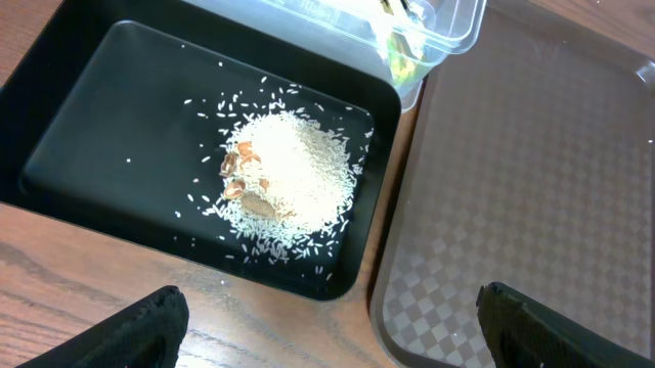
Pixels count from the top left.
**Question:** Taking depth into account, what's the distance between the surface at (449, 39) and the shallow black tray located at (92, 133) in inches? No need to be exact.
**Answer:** ~11 inches

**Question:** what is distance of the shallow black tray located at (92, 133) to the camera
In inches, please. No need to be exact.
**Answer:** ~10 inches

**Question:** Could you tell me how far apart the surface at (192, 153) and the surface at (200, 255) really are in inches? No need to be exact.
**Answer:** ~3 inches

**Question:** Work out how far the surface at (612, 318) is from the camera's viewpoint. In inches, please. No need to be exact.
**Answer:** ~12 inches

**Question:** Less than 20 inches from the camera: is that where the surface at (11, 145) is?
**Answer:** yes

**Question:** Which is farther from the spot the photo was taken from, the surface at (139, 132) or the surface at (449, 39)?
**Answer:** the surface at (139, 132)

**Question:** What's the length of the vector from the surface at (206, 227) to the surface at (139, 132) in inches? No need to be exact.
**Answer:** ~4 inches

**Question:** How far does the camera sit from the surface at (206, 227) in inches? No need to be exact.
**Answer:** ~10 inches

